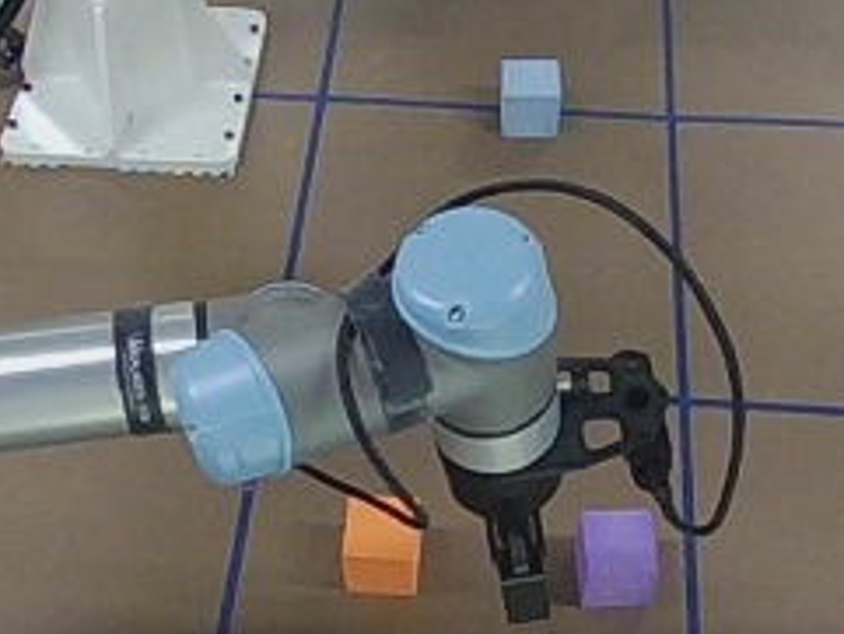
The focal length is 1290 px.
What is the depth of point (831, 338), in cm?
128.0
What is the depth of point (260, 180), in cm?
139.9
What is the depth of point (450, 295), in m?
0.61
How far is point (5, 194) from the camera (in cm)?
139.1
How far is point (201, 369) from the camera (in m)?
0.63
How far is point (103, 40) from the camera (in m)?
1.35
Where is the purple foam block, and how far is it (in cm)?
(618, 548), 107.3 cm
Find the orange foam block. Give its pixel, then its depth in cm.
(379, 551), 107.0 cm
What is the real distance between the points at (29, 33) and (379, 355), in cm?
97.3
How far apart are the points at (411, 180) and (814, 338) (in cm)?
45.6
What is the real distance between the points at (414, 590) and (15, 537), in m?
0.36
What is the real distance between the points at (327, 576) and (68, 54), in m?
0.70
